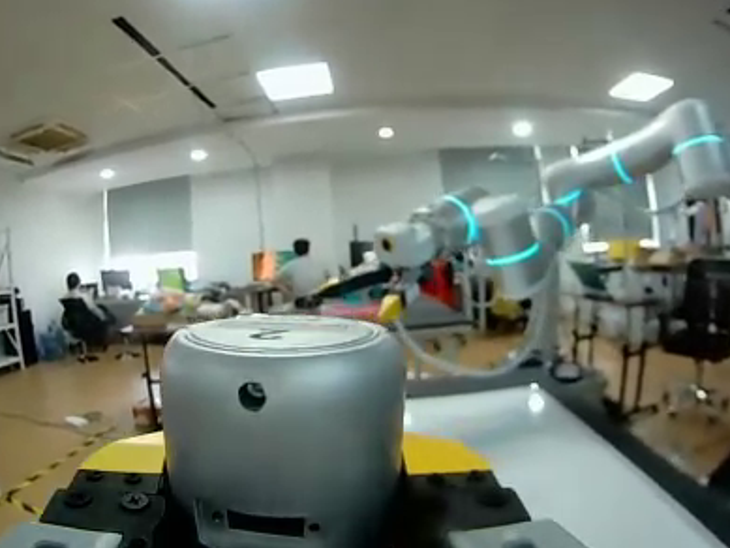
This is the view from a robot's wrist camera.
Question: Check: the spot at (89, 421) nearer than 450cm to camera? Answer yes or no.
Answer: Yes.

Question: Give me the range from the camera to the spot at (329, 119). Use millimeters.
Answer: 3947mm.

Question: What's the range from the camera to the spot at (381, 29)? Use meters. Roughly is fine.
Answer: 2.47m.

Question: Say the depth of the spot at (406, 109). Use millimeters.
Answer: 3885mm.

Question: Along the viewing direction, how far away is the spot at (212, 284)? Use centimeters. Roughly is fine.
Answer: 501cm.

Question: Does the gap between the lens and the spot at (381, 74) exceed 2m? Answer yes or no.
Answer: Yes.

